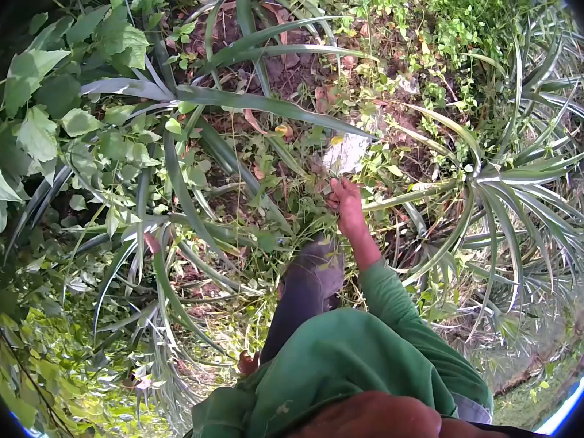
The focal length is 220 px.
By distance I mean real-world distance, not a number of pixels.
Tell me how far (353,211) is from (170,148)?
46.4 cm

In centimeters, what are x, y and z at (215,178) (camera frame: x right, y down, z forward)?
(-27.9, -14.4, 77.0)

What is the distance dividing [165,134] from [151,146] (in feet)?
0.214

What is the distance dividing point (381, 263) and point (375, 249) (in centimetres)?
3.5

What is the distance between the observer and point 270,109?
11.77 inches

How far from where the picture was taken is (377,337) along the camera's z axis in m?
0.225

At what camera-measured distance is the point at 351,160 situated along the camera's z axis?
2.230 ft

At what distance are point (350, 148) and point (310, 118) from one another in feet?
1.336

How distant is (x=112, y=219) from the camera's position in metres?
0.405

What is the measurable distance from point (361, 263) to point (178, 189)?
436mm

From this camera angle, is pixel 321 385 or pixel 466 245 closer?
pixel 321 385

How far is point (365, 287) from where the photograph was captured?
44.1 cm

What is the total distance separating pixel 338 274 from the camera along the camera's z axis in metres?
0.776

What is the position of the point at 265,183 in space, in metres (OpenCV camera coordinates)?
(-0.075, -0.102, 0.635)

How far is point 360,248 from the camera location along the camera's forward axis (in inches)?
17.75

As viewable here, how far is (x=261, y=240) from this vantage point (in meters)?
0.536

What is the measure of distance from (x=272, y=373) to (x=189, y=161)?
51.7cm

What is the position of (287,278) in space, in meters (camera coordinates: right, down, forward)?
(-0.011, 0.162, 0.593)

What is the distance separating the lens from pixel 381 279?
0.414 meters
